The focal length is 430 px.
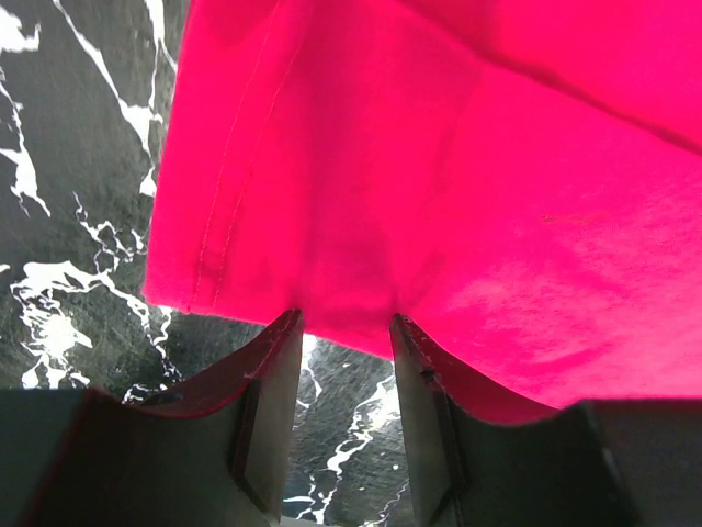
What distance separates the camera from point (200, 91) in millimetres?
110

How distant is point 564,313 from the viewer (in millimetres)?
153

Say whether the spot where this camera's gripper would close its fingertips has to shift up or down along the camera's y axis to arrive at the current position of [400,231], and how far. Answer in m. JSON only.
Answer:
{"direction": "up", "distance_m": 0.031}

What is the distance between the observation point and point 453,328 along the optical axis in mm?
158

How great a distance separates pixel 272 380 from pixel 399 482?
7.07 inches

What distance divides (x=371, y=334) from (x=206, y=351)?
0.222ft

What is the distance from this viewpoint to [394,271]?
14.3 cm

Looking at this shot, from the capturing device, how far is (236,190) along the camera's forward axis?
0.418 feet

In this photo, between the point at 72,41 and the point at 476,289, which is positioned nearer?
the point at 72,41

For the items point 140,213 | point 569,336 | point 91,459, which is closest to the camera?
point 91,459

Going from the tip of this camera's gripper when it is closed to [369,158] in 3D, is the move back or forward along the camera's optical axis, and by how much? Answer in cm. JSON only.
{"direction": "back", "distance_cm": 2.8}

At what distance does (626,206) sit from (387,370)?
10.4 cm

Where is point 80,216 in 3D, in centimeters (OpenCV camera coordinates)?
(-8.6, -1.6, 13.4)

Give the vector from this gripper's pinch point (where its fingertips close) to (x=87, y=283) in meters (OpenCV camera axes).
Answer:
(-0.093, -0.013, 0.002)

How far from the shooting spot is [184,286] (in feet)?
0.480

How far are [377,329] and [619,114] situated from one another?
0.100 metres

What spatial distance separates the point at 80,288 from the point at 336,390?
4.22 inches

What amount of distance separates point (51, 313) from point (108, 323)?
2.1 centimetres

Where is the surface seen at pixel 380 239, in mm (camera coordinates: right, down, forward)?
(9, -9, 136)

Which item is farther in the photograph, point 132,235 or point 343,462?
point 343,462

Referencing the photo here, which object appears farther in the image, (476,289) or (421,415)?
(476,289)

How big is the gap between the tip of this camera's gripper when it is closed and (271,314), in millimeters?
28

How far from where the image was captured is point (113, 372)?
181 mm

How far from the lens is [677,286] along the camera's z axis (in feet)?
0.471

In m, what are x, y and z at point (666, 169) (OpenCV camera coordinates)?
(0.089, -0.028, 0.120)

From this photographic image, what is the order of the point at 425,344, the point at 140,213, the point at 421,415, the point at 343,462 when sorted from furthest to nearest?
the point at 343,462 > the point at 140,213 > the point at 425,344 > the point at 421,415

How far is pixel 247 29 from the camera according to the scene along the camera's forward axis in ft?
0.334
